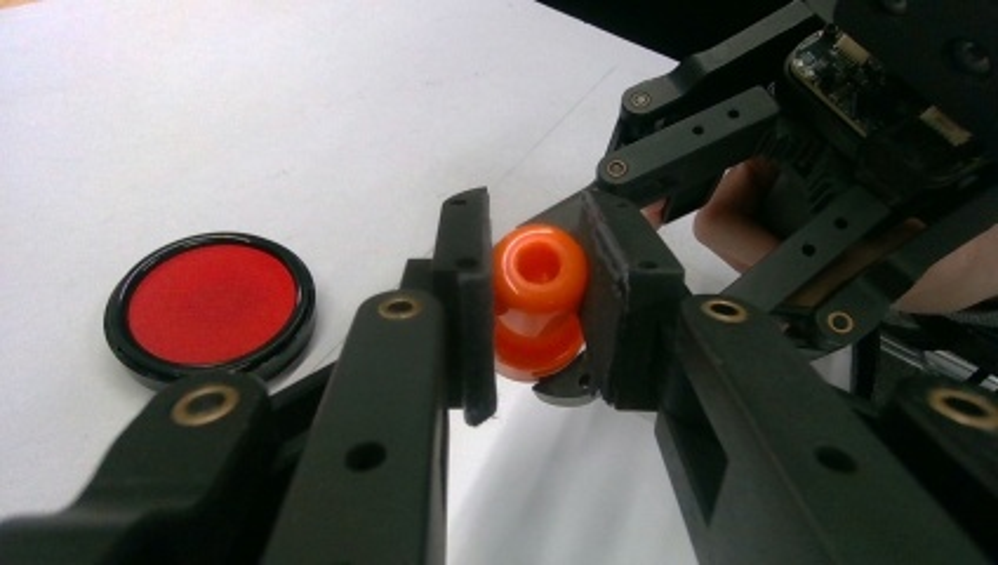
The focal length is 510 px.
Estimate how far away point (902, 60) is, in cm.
11.4
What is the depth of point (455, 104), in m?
0.33
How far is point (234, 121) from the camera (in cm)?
27.1
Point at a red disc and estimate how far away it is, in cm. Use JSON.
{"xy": [213, 300], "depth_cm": 18.6}
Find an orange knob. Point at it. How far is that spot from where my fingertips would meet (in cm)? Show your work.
Where the fingertips would meet: pixel (521, 260), depth ~ 10.8 cm
Orange knob: pixel (537, 257), depth ~ 10.3 cm
Forward = object depth - fingertip depth = 10.3 - 10.8 = -0.5 cm
Right of the fingertips ~ 0.3 cm
Down from the fingertips ~ 0.0 cm
Total distance = sqrt(forward**2 + right**2 + down**2) = sqrt((-0.5)**2 + 0.3**2 + 0.0**2) = 0.6 cm
